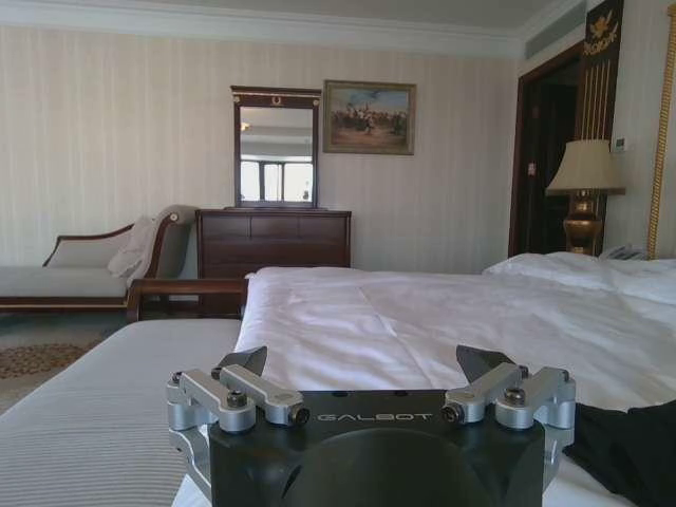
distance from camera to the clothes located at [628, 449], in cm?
approx. 39.2 cm
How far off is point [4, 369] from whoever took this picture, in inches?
approx. 87.8 in
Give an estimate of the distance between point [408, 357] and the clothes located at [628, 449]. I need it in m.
approx. 0.325 m
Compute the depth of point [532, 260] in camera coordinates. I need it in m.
approx. 1.829 m
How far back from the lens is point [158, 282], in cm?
approx. 164.3 cm
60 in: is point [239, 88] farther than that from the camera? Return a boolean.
true
